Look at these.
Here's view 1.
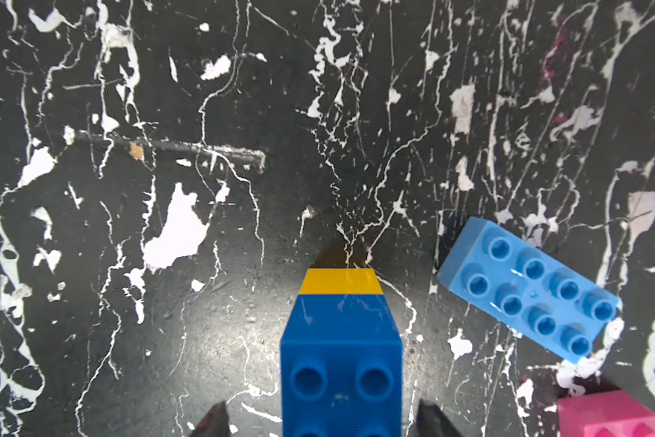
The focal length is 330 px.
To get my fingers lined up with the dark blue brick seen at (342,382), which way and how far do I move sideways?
0.3 centimetres to the right

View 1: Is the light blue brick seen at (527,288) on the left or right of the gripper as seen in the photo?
right

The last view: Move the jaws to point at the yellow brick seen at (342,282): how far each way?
0.5 centimetres to the right and 1.0 centimetres up

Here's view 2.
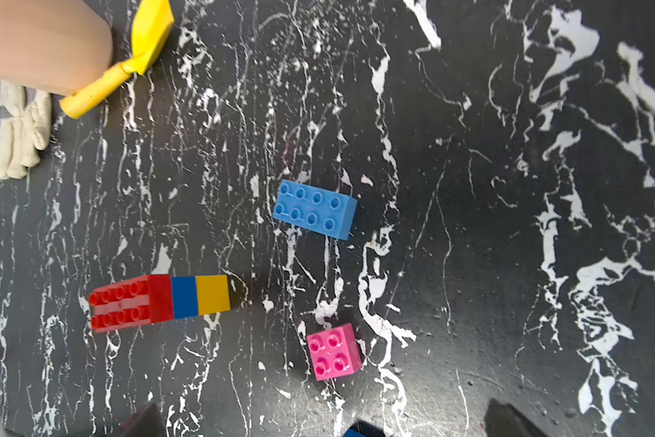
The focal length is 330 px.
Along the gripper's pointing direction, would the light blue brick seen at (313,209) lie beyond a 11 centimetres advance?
yes

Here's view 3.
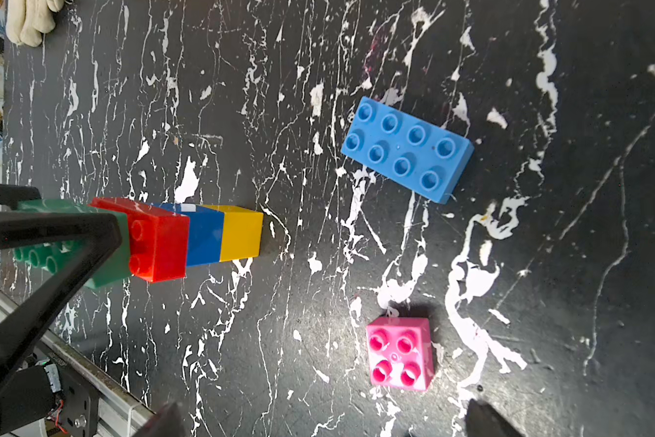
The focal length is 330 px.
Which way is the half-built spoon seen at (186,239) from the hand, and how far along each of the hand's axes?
7.6 centimetres to the left, 0.7 centimetres up and 9.0 centimetres forward

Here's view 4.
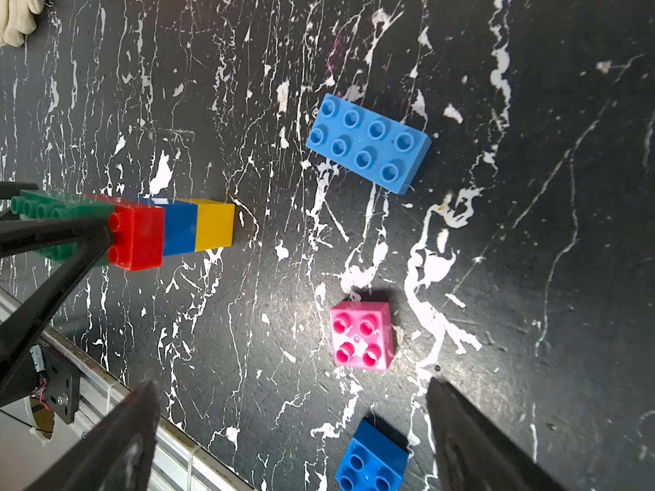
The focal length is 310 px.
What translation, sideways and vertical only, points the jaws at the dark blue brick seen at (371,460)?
4.2 centimetres to the right and 10.6 centimetres down

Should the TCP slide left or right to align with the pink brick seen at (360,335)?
right

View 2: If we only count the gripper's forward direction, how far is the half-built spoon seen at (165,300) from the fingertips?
roughly 12.9 centimetres

